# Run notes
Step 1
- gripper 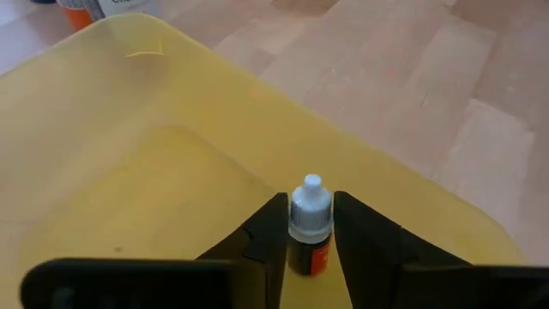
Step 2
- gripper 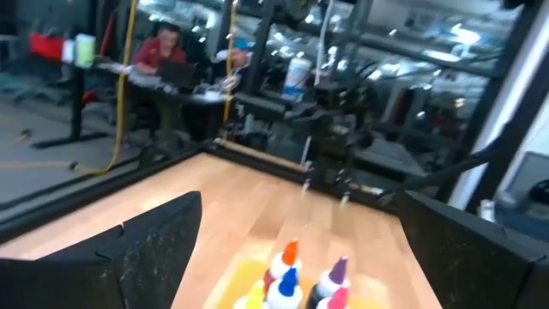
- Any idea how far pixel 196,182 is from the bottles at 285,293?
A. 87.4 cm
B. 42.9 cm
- B. 42.9 cm
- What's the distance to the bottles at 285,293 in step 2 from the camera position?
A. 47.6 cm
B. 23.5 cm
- B. 23.5 cm
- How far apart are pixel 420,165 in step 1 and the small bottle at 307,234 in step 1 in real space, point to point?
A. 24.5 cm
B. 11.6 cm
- B. 11.6 cm
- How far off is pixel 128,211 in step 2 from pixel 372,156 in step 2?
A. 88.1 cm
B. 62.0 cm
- A. 88.1 cm
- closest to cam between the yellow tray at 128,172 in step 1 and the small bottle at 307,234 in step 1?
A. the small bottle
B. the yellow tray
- A. the small bottle
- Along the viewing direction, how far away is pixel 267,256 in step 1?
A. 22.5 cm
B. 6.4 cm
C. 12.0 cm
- B. 6.4 cm
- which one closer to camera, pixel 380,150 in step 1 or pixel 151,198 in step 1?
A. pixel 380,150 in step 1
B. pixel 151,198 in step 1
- B. pixel 151,198 in step 1
